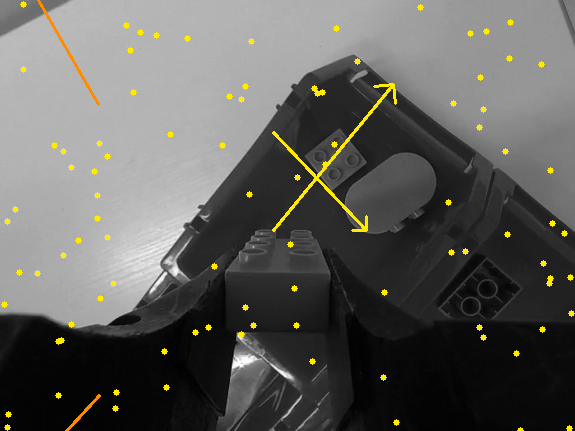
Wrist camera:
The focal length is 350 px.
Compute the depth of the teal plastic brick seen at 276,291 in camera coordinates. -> 11.0 centimeters
